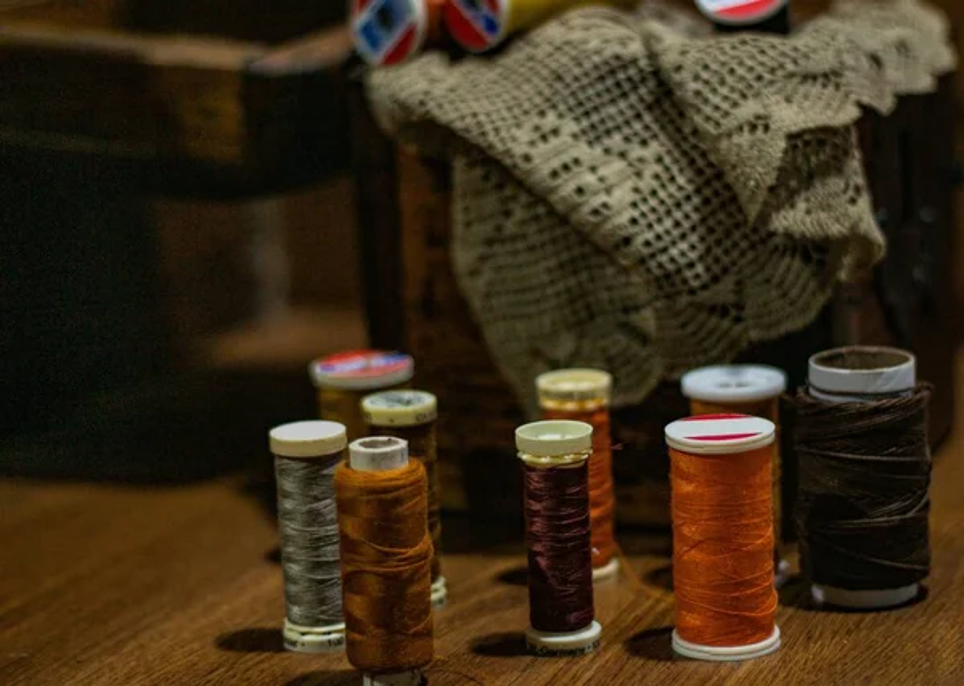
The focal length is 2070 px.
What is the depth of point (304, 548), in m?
0.499
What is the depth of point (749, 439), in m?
0.478
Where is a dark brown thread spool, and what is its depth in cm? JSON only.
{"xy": [558, 537], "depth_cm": 48.3}
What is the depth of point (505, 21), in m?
0.578
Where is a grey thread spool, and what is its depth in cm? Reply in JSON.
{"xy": [310, 532], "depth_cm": 49.8}
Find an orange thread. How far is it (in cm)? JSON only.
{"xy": [386, 567], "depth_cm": 46.4}
